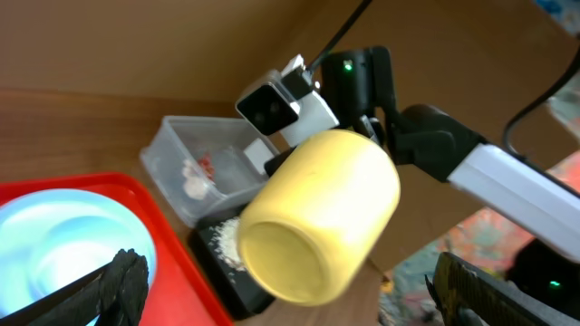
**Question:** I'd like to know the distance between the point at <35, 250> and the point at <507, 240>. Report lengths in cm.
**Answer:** Approx. 257.2 cm.

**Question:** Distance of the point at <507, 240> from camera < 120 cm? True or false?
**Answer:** False.

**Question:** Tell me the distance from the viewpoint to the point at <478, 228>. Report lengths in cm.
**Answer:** Approx. 213.4 cm.

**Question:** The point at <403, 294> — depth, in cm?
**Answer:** Approx. 225.6 cm.

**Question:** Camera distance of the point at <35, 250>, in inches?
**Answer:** Approx. 13.0 in.

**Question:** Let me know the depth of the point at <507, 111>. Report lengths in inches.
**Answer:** Approx. 30.1 in.

